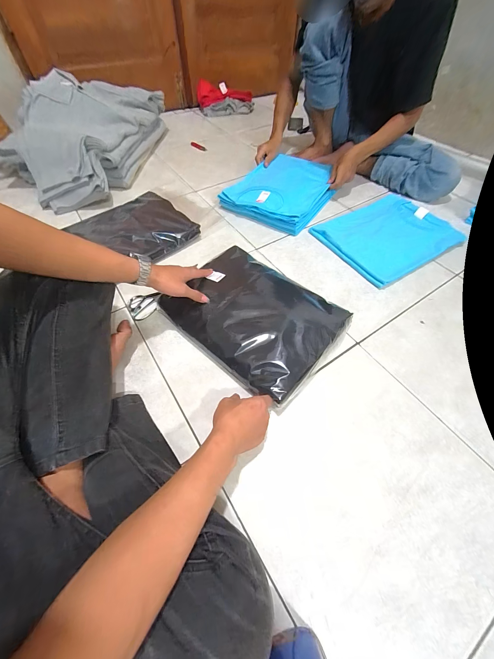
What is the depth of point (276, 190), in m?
0.86
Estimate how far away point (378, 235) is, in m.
0.76
